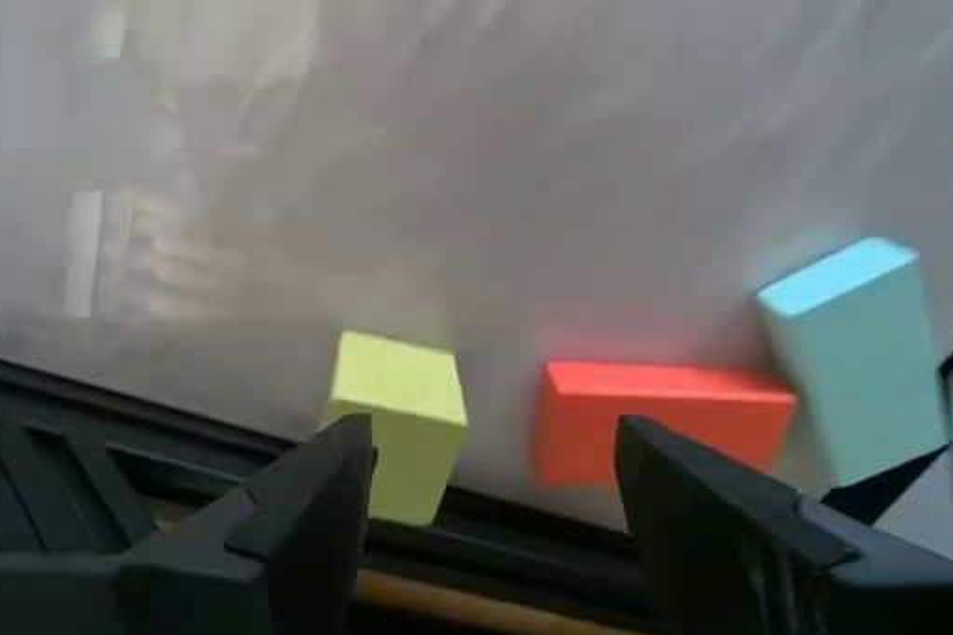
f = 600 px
**When the orange block at (722, 406) is moved to the yellow-green block at (398, 385), does it go right or left in the photo?**
Left.

**Compared to the orange block at (722, 406), which way vertically is the light blue block at (846, 306) in the image, down or up?**
Up.

**Answer right or left: where is the light blue block at (846, 306) relative to the yellow-green block at (398, 385) in the photo?**
Right.

